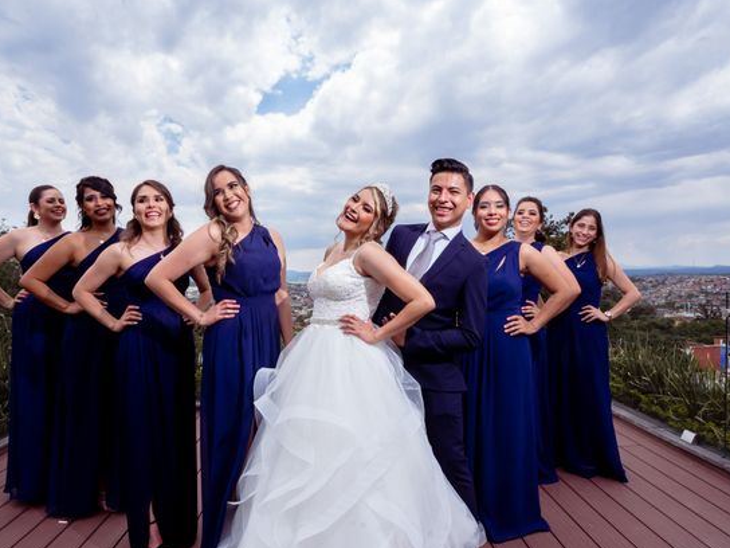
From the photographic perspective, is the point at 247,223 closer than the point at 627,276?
Yes

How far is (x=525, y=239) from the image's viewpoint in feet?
12.5

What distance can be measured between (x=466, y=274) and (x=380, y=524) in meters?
1.17

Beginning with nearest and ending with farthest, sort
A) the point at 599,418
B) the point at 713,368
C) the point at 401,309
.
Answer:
the point at 401,309 < the point at 599,418 < the point at 713,368

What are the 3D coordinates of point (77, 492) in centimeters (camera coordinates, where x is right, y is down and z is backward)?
(-189, 143, -290)

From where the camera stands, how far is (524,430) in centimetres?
274

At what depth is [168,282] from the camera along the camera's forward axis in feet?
7.42

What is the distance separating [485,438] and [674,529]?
1376mm

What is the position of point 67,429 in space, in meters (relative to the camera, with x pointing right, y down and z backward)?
(-1.96, 1.02, -2.92)

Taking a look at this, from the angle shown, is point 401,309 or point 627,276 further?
point 627,276

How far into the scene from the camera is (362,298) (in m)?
2.27

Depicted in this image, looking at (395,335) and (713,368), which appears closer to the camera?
(395,335)

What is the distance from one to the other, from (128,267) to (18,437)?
1684 millimetres

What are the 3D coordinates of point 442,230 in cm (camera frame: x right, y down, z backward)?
(40, -23, -236)

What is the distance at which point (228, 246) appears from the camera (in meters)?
2.23

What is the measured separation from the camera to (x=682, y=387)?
17.0 ft

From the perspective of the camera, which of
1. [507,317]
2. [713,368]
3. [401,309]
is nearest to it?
[401,309]

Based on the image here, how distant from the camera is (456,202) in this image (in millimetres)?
2299

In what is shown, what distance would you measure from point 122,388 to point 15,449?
1.41 metres

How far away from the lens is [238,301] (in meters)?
2.30

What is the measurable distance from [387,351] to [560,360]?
2218 mm

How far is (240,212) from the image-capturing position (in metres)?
2.37

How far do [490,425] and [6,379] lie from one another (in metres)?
4.92
